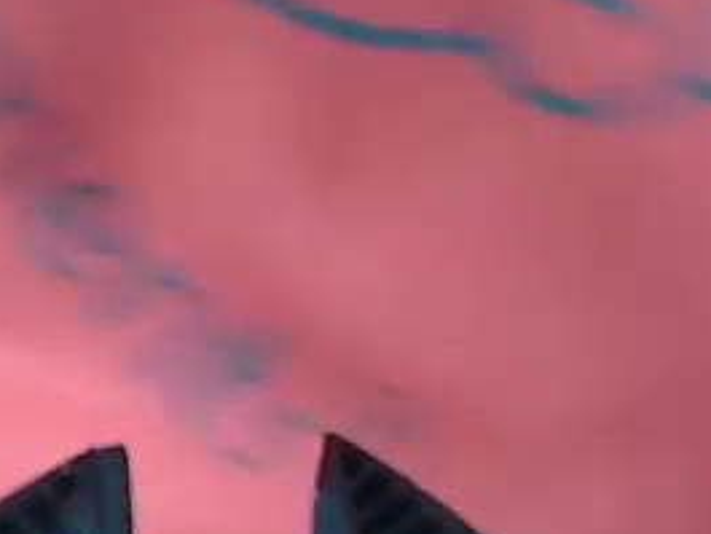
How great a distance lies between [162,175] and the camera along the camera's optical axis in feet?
0.512

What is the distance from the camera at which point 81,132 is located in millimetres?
153

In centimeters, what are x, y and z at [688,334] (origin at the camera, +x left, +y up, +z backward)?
(-4.4, -0.9, -17.0)

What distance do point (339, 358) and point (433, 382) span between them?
0.013 meters

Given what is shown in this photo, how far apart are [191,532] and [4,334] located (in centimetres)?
4.0

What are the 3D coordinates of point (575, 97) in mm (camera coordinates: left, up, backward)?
(-27, 21, -158)

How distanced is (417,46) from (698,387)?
0.202ft

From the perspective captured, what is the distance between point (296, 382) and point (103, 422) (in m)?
0.028

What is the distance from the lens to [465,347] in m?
0.168

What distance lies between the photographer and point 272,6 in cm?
15.1

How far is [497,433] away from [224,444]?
0.125 ft

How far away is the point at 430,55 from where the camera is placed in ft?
0.507

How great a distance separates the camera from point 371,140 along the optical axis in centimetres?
15.7

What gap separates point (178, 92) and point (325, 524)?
0.060 m

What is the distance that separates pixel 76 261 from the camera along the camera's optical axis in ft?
0.521

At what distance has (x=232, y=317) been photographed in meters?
0.163

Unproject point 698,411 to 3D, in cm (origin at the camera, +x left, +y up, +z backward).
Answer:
(-4.7, -2.0, -17.4)

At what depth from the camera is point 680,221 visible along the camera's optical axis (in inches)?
6.48
